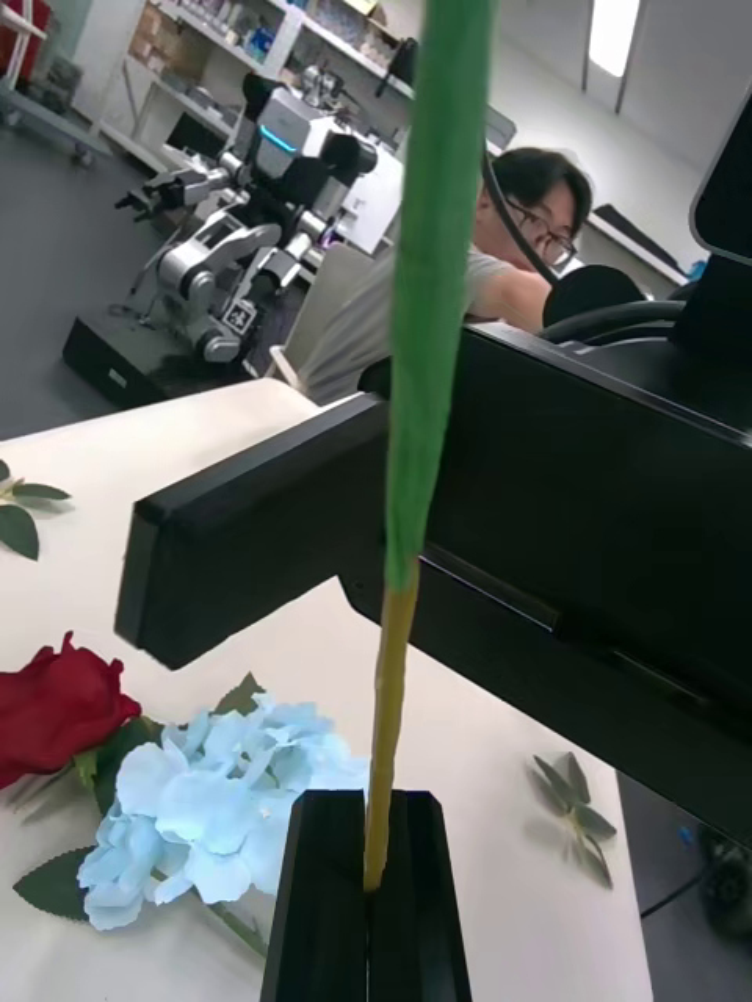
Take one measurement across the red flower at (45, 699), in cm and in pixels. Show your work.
Real size ~ 5.5 cm
Opposite edges: (26, 667), (77, 753)
Size in pixels = sqrt((77 - 26)**2 + (753 - 667)**2) = 100 px
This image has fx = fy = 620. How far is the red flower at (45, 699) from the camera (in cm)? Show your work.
Depth = focal length * real size / size in pixels = 620 * 5.5 / 100 = 34.1 cm
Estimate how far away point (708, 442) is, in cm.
9.7
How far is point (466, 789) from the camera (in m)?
0.549
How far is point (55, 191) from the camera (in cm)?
396.6
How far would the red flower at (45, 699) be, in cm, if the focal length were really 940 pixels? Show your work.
Depth = focal length * real size / size in pixels = 940 * 5.5 / 100 = 51.7 cm
